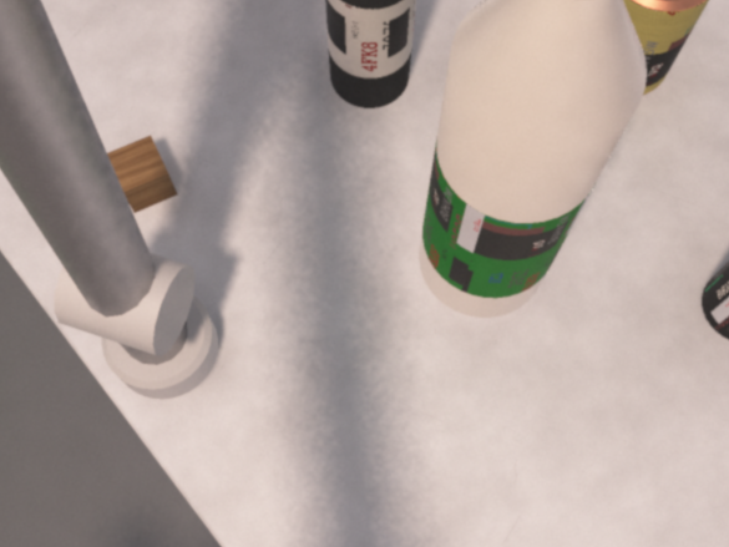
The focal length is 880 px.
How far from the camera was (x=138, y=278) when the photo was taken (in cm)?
44.0

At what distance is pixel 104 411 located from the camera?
141.4 cm

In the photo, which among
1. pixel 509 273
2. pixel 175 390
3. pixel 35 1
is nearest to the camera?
pixel 35 1

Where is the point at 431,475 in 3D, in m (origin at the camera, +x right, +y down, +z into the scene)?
(0.043, 0.128, 0.556)

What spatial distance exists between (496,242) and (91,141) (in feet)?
0.735

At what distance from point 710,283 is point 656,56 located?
160mm

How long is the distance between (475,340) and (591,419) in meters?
0.090

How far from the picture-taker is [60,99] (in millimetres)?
310

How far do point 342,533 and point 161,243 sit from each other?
0.233 m

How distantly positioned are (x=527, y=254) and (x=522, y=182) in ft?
0.297

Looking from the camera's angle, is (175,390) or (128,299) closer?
(128,299)

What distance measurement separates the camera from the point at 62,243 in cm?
38.5

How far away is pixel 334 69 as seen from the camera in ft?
2.064

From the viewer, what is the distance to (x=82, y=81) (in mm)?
659

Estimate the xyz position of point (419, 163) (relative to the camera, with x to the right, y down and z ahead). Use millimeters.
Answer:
(40, -79, 635)

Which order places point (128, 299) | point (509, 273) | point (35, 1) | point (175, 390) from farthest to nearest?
point (175, 390) > point (509, 273) > point (128, 299) > point (35, 1)

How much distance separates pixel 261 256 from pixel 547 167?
0.879 feet

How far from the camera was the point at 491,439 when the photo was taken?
564 millimetres

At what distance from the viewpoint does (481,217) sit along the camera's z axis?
45.5 cm

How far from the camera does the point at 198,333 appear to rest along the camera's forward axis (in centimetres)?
55.2

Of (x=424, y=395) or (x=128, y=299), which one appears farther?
(x=424, y=395)

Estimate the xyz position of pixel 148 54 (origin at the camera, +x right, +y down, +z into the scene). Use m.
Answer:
(-0.164, -0.167, 0.668)
